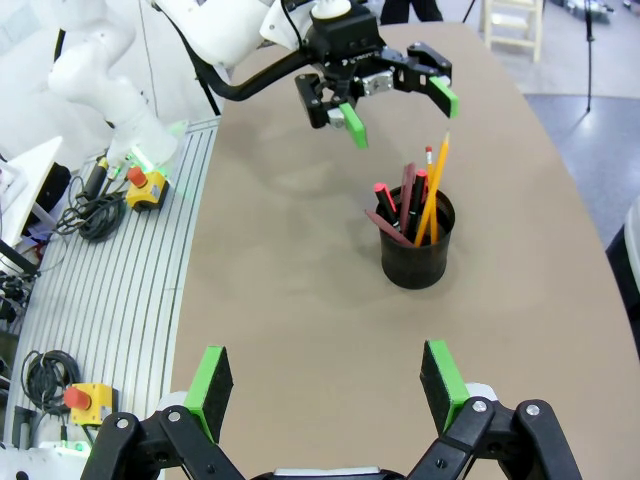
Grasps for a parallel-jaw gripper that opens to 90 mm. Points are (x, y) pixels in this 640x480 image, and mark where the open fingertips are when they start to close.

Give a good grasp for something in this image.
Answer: [[416, 159], [451, 194]]

